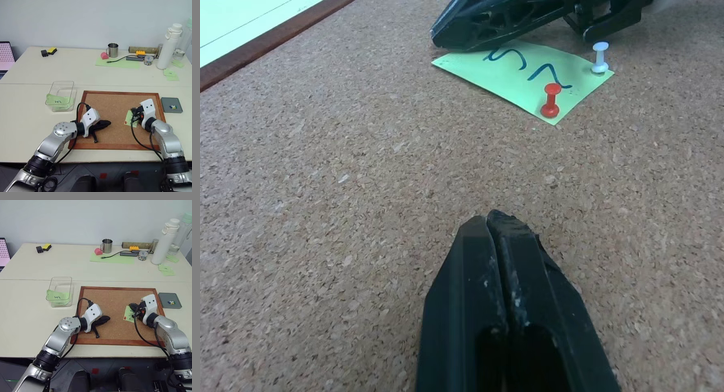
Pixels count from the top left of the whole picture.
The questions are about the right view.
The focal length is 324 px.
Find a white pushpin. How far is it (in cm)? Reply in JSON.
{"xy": [601, 55], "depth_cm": 15.2}
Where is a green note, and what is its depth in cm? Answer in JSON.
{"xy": [515, 67], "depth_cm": 16.5}
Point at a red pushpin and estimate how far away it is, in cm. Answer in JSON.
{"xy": [551, 98], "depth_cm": 13.3}
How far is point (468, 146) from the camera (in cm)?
13.2
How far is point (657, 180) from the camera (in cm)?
11.6
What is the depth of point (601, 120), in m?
0.138
